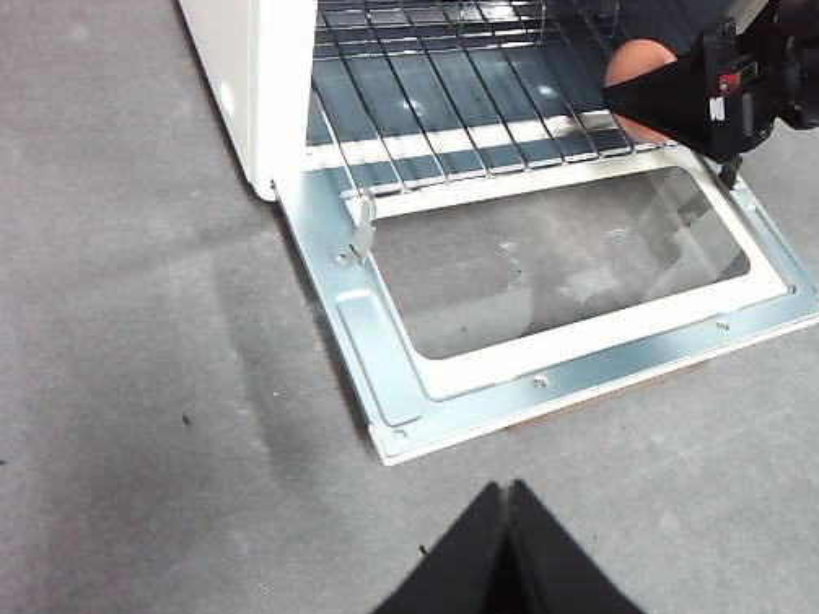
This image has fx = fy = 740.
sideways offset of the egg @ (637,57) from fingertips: 7.6 centimeters right
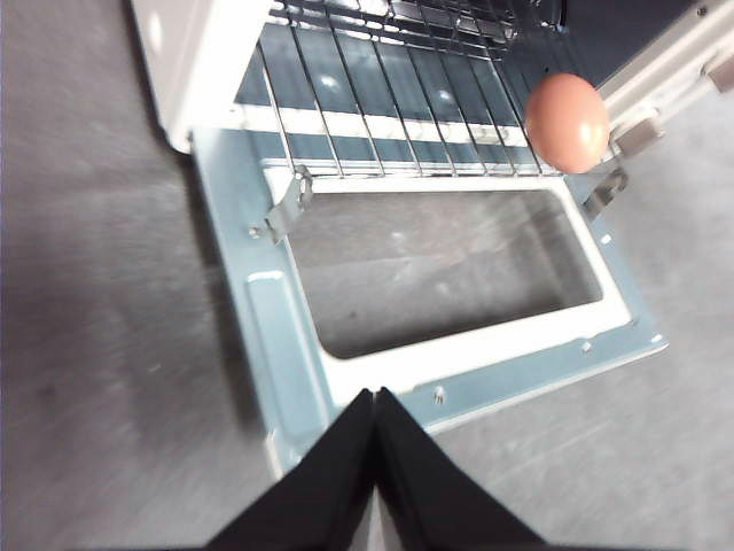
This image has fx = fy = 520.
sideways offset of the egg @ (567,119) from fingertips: 11.9 centimeters right
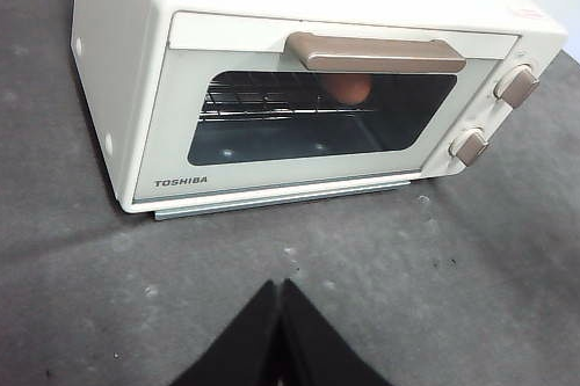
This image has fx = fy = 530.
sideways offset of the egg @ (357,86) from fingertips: 6.5 centimeters right
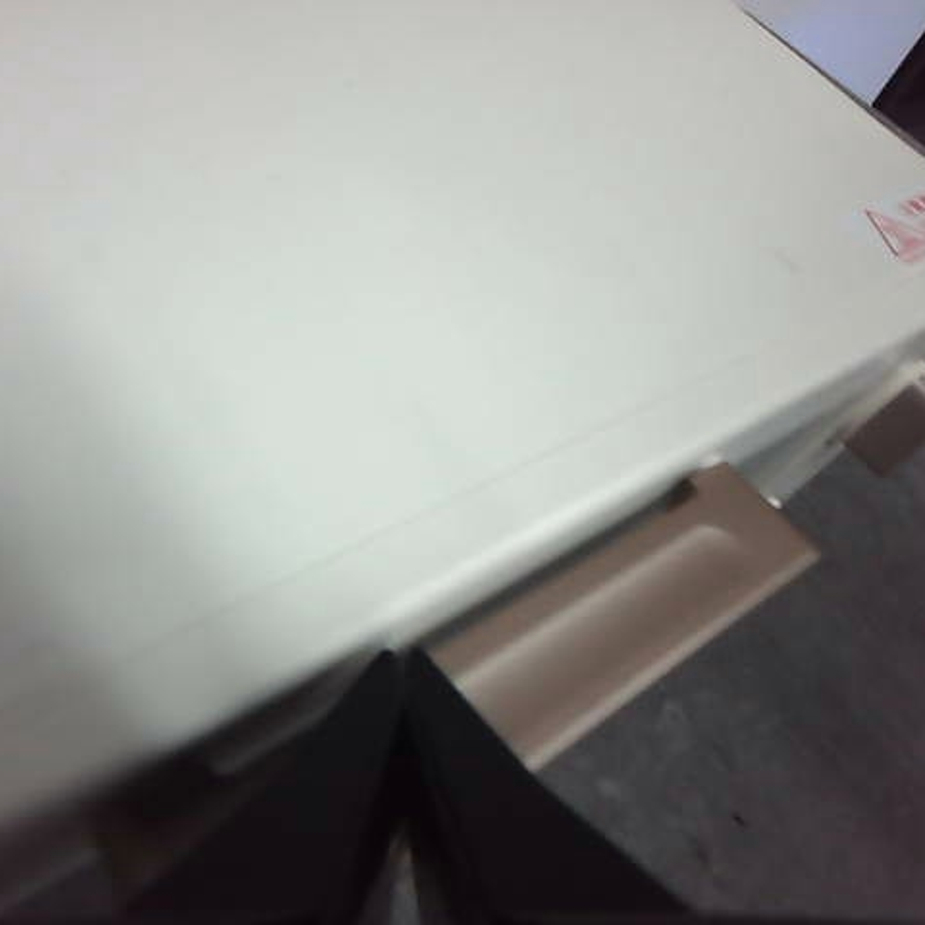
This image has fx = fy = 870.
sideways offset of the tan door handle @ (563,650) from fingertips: 2.5 centimeters right
